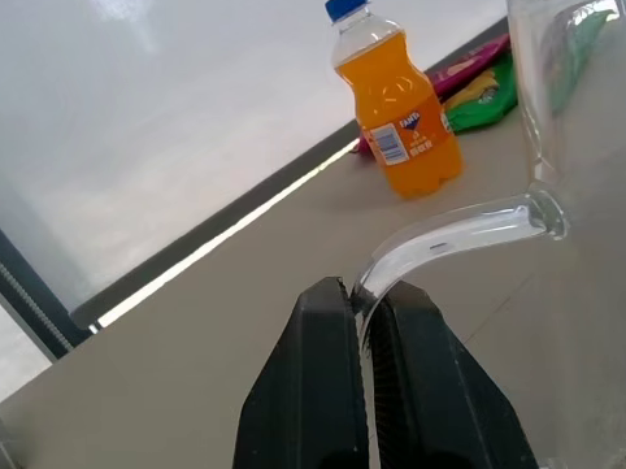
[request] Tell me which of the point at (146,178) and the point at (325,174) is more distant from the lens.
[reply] The more distant is the point at (146,178).
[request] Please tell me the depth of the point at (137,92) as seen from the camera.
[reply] About 66.8 centimeters from the camera.
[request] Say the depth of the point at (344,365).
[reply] Its depth is about 6.7 centimeters.
